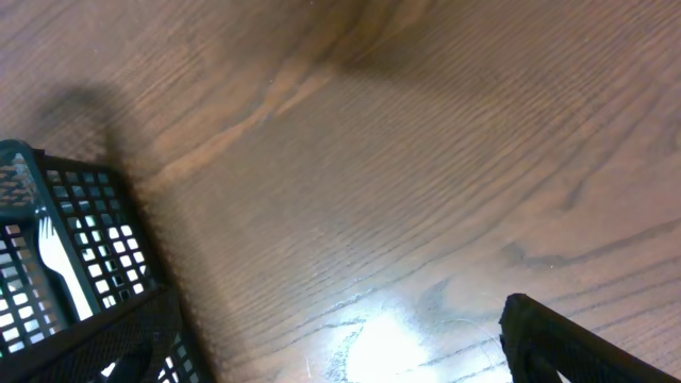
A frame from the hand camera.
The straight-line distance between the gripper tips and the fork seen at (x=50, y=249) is 34 cm.
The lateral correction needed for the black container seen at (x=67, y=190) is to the left.
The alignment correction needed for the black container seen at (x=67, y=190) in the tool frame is 20 cm left and 3 cm down.
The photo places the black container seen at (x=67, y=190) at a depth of 25 cm.
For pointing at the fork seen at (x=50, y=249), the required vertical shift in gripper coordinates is down.
